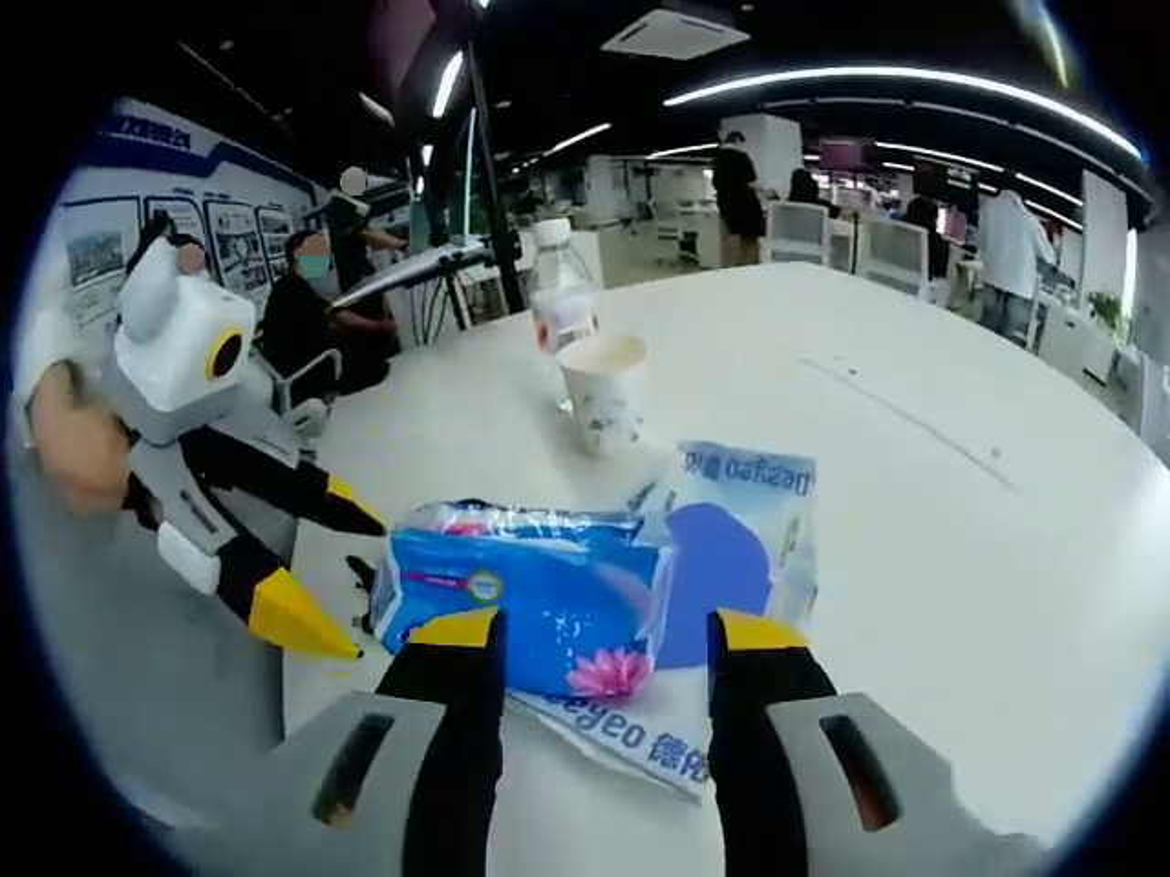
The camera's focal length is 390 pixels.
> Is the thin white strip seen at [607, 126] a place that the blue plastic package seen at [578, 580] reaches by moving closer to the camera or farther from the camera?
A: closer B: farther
B
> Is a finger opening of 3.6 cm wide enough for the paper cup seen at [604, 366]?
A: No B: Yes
A
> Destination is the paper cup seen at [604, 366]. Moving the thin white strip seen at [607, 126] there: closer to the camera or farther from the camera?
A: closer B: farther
A
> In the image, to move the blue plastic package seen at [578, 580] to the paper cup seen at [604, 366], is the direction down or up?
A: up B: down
A
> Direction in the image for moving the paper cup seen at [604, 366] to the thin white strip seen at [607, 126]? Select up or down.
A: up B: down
A
